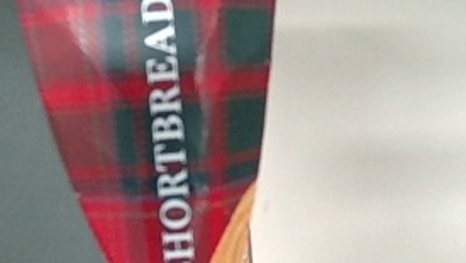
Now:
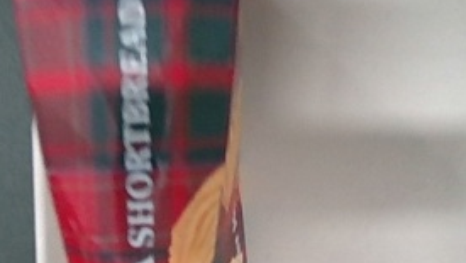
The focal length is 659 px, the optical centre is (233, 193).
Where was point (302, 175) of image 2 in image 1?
[293, 130]
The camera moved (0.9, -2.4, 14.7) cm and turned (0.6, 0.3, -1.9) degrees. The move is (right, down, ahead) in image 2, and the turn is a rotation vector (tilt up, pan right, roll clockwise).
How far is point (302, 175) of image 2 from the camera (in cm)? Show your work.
Same point in image 1: (293, 130)
Lens distortion: small
Corrected for the turn = (293, 130) rotated by (-0.6, -0.3, 1.9) degrees = (291, 139)
Parallax in y = 139 - 175 = -36 px
Pixels from centre = 139 - 193 = -54 px
Depth = (focal length × move down - pixels from centre × move ahead) / parallax = (659 × (-2.4) - (-54) × 14.7) / (-36) = (-1581.6 - (-793.8)) / (-36) = -787.8 / (-36) = 21.9 cm
